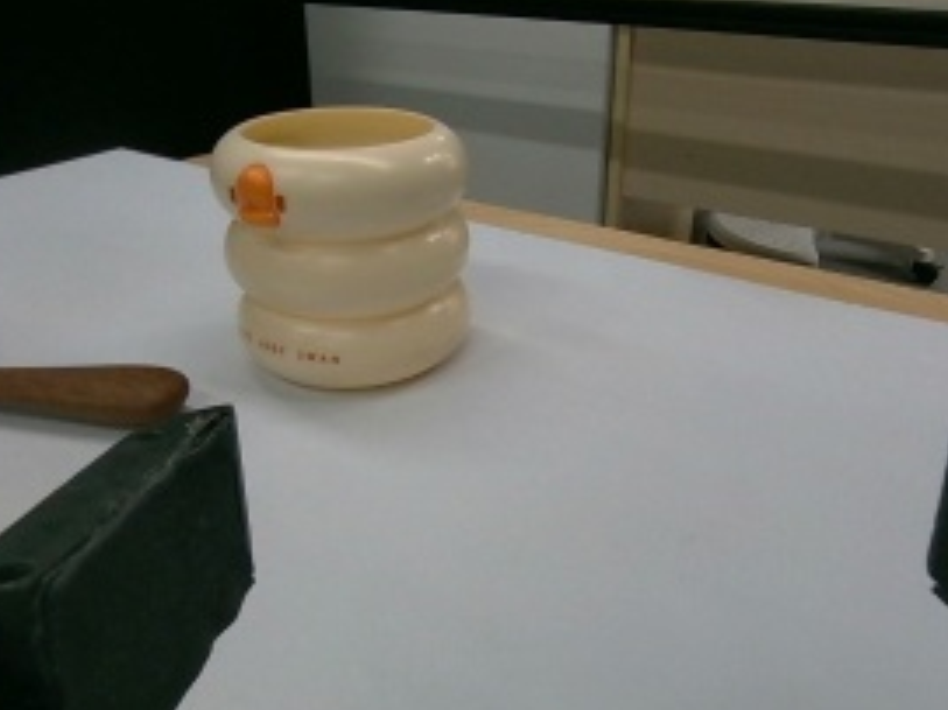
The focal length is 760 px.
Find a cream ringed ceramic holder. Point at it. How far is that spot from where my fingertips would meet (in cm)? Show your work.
Where the fingertips would meet: pixel (579, 432), depth ~ 11.2 cm
Cream ringed ceramic holder: pixel (337, 180), depth ~ 27.2 cm
Ahead = object depth - fingertip depth = 27.2 - 11.2 = 16.0 cm
Right of the fingertips ~ -7.4 cm
Down from the fingertips ~ -8.1 cm
Distance = sqrt(ahead**2 + right**2 + down**2) = sqrt(16.0**2 + (-7.4)**2 + (-8.1)**2) = 19.4 cm
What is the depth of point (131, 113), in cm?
119.9
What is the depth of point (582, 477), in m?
0.272
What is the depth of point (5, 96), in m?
1.015
